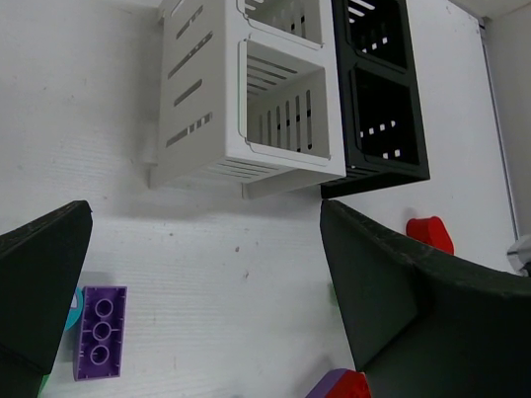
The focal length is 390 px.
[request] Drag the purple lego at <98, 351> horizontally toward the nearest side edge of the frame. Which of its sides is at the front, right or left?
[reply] Left
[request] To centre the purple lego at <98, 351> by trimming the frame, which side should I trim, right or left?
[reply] Right
